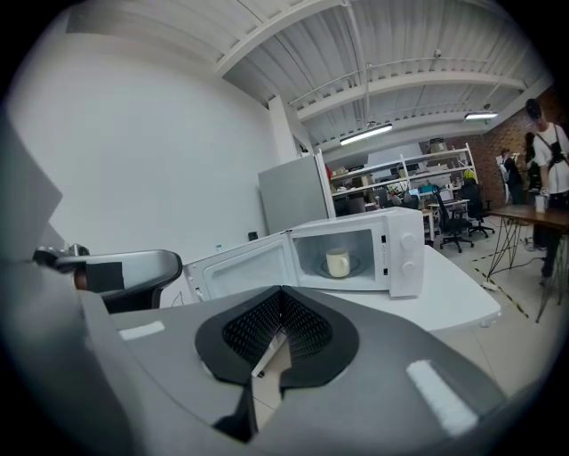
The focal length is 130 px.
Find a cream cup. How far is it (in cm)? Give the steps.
Pixel: (337, 263)
Endpoints: (326, 264), (349, 261)
Span in pixels = √((349 - 326)² + (264 - 261)²) = 23 px
Actual span ≈ 8.0 cm
Distance from the camera = focal length × actual span / span in pixels = 130 × 8.0 / 23 = 45.2 cm
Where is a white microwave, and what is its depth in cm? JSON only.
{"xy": [402, 250], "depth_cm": 27.0}
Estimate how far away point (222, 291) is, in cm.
27.5
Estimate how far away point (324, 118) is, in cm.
210.3
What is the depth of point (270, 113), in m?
1.596
